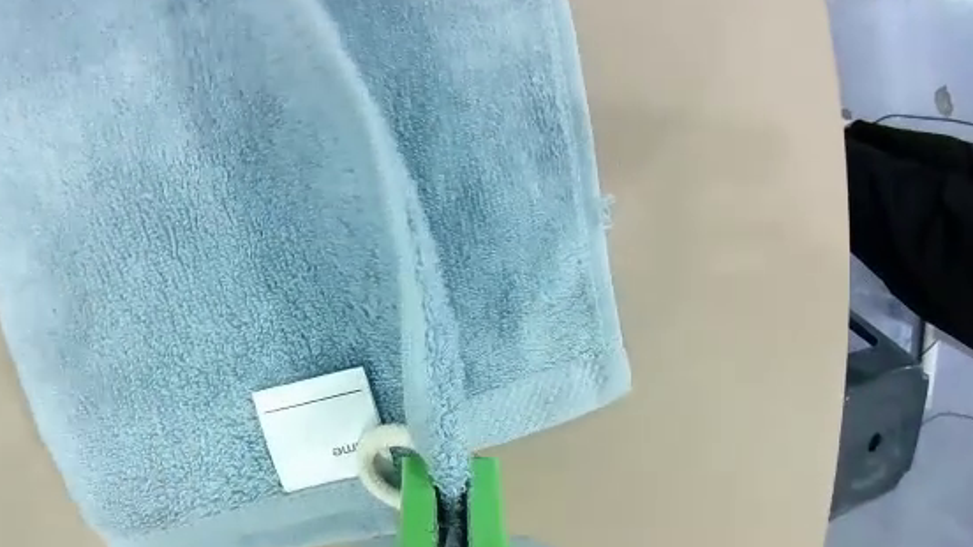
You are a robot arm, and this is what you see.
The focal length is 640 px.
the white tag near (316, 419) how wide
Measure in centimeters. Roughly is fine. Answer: 4 centimeters
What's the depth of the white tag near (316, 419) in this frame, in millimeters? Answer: 188 millimeters
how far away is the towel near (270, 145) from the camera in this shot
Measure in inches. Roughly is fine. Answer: 6 inches
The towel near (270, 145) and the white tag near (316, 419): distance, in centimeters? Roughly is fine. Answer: 8 centimeters
